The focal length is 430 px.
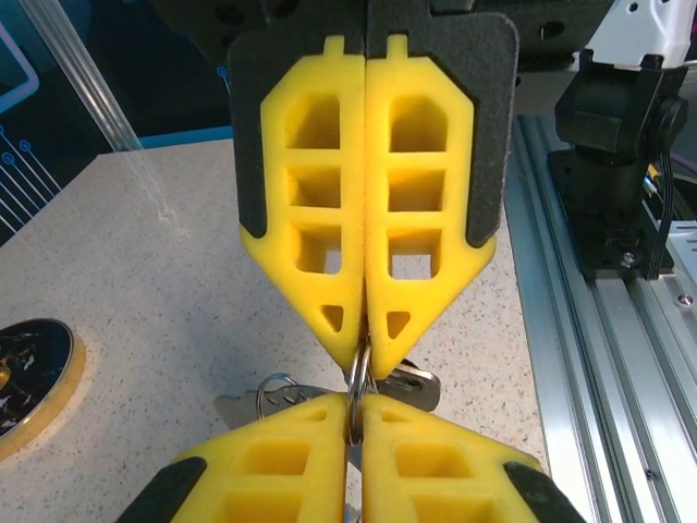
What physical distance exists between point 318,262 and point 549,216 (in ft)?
1.301

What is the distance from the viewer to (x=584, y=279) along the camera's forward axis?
369 mm

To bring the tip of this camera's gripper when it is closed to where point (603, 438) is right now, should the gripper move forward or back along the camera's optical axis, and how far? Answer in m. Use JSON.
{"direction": "forward", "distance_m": 0.186}

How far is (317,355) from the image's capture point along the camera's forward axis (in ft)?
1.203

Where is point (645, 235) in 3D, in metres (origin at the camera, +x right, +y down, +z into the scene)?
(0.265, -0.022, 0.374)

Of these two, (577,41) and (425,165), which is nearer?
(425,165)

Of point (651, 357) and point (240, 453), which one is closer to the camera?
point (240, 453)

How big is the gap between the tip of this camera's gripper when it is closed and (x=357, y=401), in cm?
1.0

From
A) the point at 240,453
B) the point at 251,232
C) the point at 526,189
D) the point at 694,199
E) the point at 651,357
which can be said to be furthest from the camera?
the point at 526,189

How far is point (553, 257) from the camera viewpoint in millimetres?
397

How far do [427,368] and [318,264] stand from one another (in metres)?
0.257

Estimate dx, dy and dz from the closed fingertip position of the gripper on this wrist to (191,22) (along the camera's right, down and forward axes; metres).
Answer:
(-0.037, -0.089, 0.003)

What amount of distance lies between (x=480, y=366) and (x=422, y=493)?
289 mm

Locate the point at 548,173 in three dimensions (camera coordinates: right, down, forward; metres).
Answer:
(0.228, -0.099, 0.481)

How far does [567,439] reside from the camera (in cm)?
28.1

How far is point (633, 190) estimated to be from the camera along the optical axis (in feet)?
1.239

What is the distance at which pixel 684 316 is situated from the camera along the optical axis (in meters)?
0.322

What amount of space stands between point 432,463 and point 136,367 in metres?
0.395

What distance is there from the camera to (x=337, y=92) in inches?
3.09

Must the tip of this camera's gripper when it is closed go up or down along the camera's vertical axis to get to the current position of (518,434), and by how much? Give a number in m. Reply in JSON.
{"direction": "down", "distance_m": 0.083}

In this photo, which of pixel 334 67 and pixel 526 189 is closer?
pixel 334 67

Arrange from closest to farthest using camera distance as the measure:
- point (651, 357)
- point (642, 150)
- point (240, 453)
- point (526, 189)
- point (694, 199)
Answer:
1. point (240, 453)
2. point (651, 357)
3. point (642, 150)
4. point (694, 199)
5. point (526, 189)

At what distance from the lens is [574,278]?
0.372 meters

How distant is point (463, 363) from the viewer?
0.333 meters

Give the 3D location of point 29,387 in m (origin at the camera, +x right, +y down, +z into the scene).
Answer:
(-0.289, 0.114, 0.380)

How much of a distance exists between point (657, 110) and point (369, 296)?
34.5cm

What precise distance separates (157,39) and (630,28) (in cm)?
68.3
